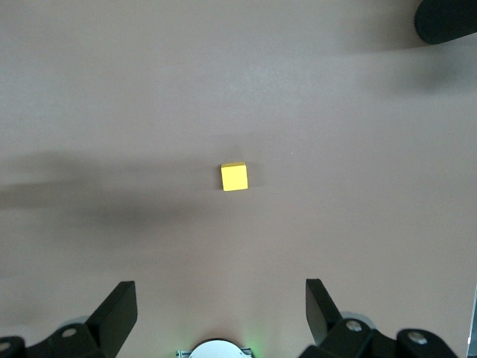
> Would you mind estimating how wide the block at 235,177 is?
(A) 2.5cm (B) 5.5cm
B
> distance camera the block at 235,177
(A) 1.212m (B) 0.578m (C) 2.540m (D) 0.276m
B
